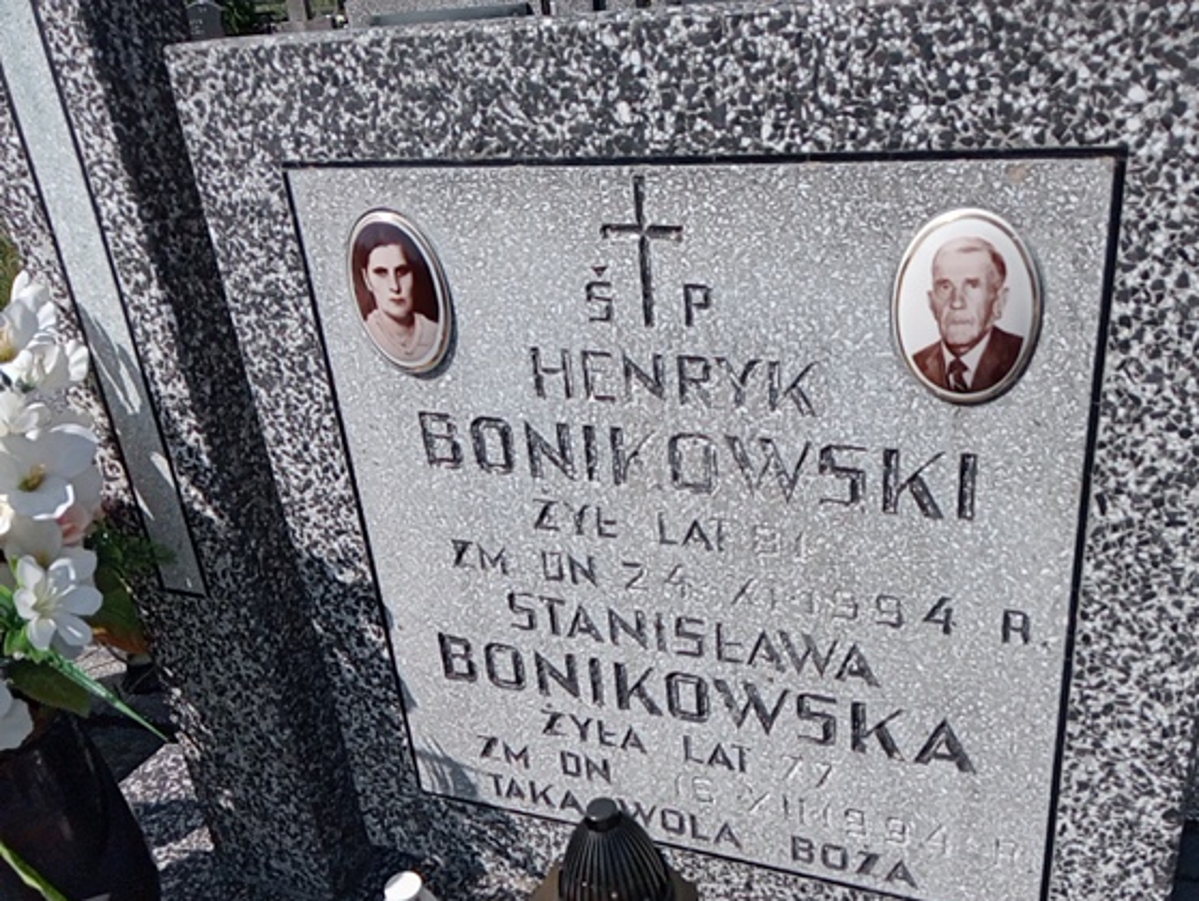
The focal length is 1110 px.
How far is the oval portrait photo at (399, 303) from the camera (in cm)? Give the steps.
Edge pixels: (373, 211), (428, 374)
Real size ~ 11.4 cm
Apparent size = sqrt((428 - 373)**2 + (374 - 211)**2) = 172 px
Distance from the camera = focal length * real size / apparent size = 1110 * 11.4 / 172 = 73.6 cm
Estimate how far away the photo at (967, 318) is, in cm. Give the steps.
Edge pixels: (967, 208), (967, 404)
Real size ~ 10.7 cm
Apparent size = 404 - 208 = 196 px
Distance from the camera = focal length * real size / apparent size = 1110 * 10.7 / 196 = 60.6 cm
